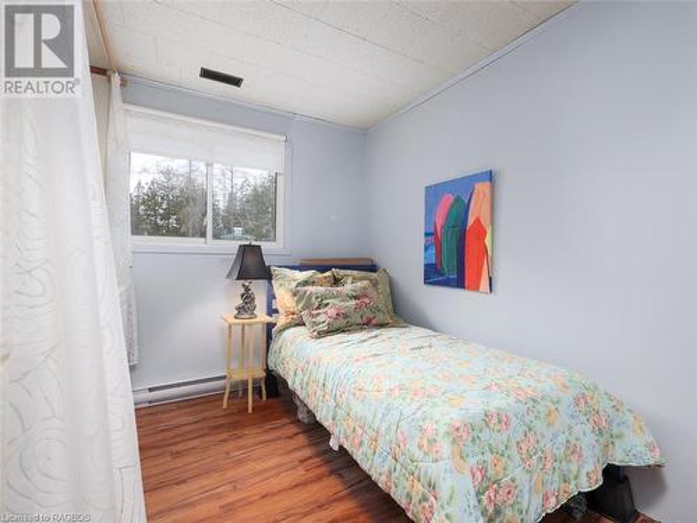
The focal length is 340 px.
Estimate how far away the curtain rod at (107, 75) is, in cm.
236.9
